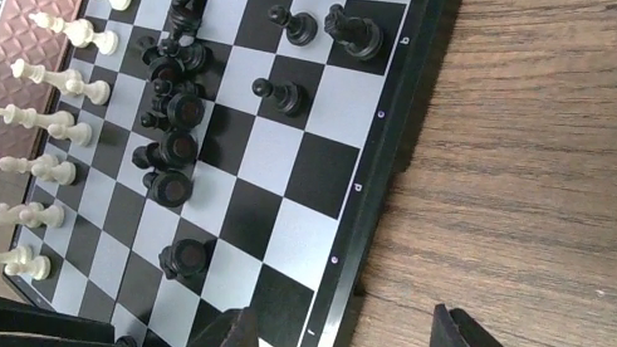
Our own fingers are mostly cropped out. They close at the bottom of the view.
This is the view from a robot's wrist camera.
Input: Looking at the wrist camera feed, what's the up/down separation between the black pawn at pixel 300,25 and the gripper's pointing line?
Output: Up: 3.3 centimeters
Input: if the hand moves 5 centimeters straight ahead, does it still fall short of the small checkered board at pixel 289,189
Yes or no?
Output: Yes
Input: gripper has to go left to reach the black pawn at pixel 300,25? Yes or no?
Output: Yes
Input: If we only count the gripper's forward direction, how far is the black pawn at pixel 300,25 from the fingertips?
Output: 15.6 centimeters
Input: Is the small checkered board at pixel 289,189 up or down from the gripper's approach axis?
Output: Down
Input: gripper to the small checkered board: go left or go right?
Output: Left
